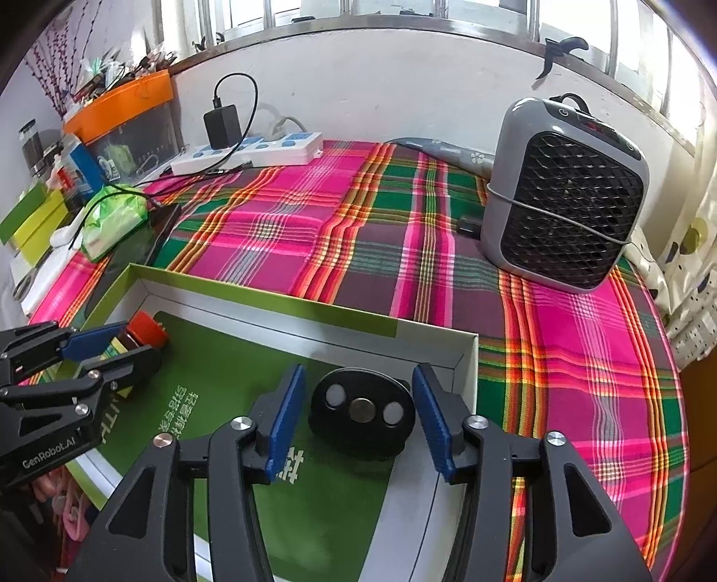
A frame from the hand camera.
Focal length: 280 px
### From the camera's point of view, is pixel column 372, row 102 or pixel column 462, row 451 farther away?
pixel column 372, row 102

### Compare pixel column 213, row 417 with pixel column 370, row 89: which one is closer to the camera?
pixel column 213, row 417

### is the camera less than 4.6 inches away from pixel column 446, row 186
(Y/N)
N

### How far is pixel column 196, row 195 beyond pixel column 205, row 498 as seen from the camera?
7.7 inches

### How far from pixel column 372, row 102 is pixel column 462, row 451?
17.5 inches

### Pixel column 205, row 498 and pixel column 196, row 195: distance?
13.1 inches

